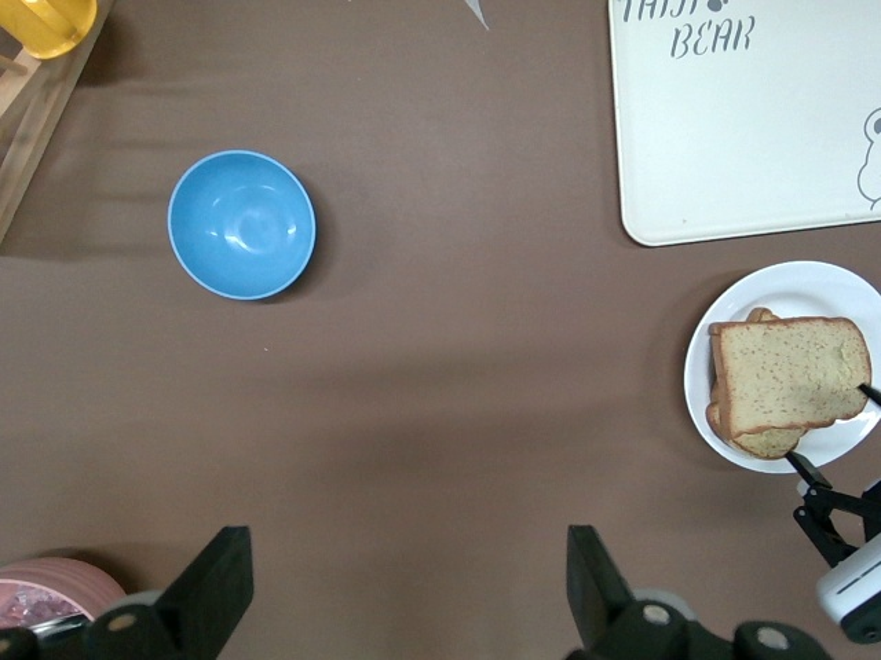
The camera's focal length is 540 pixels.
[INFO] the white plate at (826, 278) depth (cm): 53
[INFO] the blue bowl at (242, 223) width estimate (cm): 13
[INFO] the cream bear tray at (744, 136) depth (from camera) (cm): 53
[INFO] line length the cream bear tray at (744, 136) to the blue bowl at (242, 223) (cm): 51
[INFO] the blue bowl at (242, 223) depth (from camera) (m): 0.53
